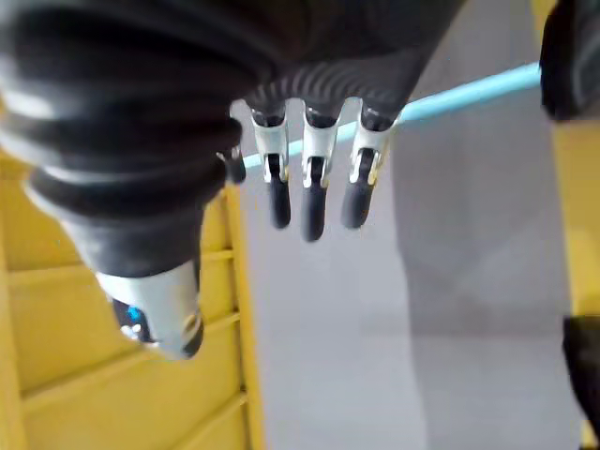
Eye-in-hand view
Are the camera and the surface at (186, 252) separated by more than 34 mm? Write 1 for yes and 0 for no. 1
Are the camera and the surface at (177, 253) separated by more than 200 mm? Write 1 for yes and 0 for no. 0
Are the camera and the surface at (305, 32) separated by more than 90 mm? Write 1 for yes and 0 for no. 0
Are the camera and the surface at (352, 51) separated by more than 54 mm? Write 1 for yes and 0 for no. 1
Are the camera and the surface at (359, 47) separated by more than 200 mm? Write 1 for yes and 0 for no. 0
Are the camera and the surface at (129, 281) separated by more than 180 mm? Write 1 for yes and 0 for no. 0
